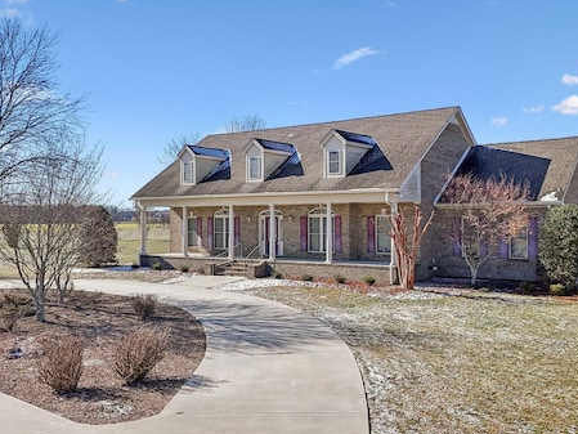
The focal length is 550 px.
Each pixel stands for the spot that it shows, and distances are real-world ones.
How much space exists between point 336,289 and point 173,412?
1242cm

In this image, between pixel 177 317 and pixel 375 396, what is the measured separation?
6864mm

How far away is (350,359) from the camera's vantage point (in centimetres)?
918

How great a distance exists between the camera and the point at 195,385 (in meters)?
7.77

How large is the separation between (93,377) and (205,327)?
398 centimetres

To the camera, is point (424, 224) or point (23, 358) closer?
point (23, 358)

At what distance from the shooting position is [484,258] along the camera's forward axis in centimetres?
1909

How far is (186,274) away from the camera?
2341 cm

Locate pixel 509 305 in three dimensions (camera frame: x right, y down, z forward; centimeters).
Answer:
(610, 246, 1513)

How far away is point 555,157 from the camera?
20.8 metres

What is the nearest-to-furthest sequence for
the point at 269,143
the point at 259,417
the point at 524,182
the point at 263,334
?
1. the point at 259,417
2. the point at 263,334
3. the point at 524,182
4. the point at 269,143

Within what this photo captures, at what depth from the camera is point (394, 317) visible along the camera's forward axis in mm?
13391

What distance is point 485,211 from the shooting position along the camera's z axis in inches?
758

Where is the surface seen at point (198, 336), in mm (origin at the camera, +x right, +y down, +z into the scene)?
(-1823, 2424, 11047)

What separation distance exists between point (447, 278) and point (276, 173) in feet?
28.1

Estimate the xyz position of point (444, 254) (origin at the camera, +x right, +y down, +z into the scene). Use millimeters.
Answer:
(6091, 1459, 21342)

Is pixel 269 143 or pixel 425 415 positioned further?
pixel 269 143

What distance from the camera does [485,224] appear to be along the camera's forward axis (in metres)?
18.9

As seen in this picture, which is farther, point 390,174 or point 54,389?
point 390,174

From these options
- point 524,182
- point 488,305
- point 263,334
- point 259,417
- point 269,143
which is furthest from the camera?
point 269,143

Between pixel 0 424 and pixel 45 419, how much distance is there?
469 mm

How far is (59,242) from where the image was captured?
504 inches

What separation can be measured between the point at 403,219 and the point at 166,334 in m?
12.0
